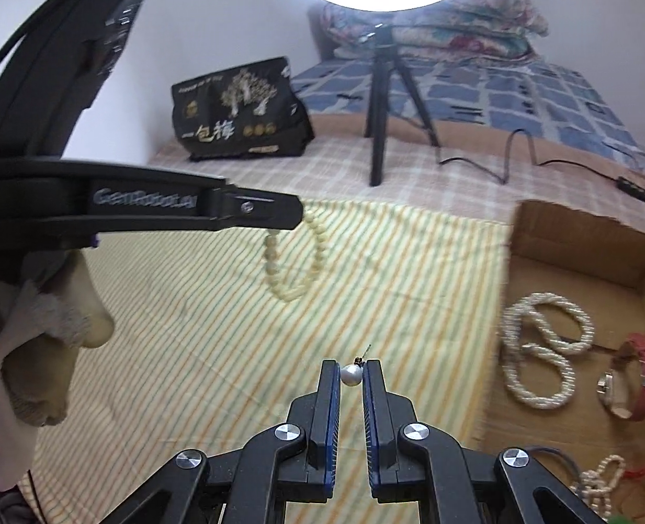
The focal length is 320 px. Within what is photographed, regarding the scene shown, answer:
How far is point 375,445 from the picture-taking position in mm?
73

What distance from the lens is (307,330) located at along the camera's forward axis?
252mm

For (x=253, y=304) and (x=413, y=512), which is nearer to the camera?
(x=413, y=512)

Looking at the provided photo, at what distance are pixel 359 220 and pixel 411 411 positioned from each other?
259mm

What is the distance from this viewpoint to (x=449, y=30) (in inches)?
30.82

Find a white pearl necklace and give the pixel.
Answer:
(546, 352)

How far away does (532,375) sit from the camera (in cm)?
18.3

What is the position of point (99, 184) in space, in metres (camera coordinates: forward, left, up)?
(0.072, 0.062, 0.022)

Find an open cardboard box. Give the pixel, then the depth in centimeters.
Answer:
[588,258], 21.6 centimeters

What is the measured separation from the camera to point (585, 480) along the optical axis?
0.376ft

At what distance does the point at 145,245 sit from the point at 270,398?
281mm

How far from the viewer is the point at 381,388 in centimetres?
9.7

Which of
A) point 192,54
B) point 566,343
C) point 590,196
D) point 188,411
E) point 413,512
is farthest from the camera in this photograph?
point 192,54

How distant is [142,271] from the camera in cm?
34.6

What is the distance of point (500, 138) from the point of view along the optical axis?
1.383 ft

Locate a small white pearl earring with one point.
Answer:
(351, 374)

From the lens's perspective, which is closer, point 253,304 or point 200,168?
point 253,304

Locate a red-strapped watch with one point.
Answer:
[640, 378]

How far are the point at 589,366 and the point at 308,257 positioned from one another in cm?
26.6

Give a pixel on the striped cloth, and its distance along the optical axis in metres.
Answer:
(190, 337), 0.270 metres

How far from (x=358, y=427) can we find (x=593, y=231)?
0.820 ft

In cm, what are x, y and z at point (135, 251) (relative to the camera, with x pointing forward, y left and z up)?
(37.5, 24.8, 1.8)
